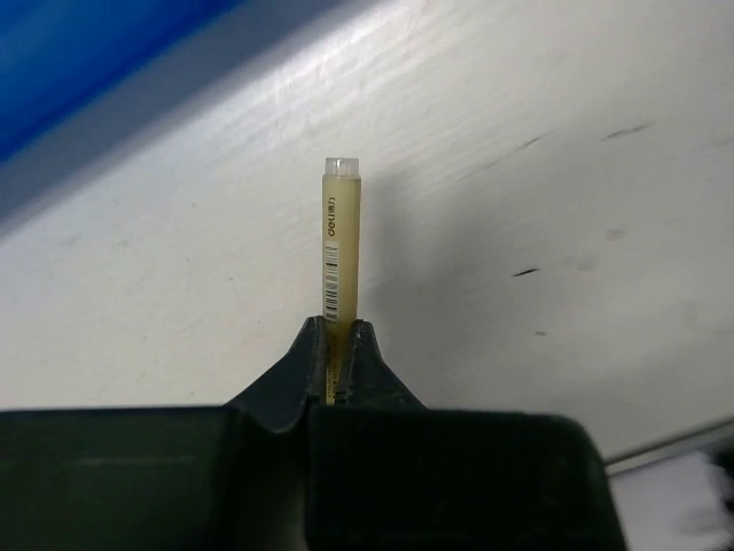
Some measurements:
**Question:** What's the depth to the spot at (141, 56)?
**Answer:** 0.168 metres.

**Question:** What's the depth to the spot at (661, 242)?
**Answer:** 0.175 metres.

**Question:** What's the depth to the spot at (142, 350)?
**Answer:** 0.212 metres.

**Question:** What's the depth to the spot at (270, 362)?
**Answer:** 0.208 metres.

**Question:** What's the depth to the spot at (439, 374)?
**Answer:** 0.202 metres.

**Question:** What's the depth to the spot at (650, 299)?
**Answer:** 0.183 metres.

**Question:** distance camera the spot at (291, 309)
**Answer:** 0.198 metres.

**Question:** Could you work out the distance between the spot at (661, 242) and the spot at (650, 299)?
**Answer:** 0.024 metres.

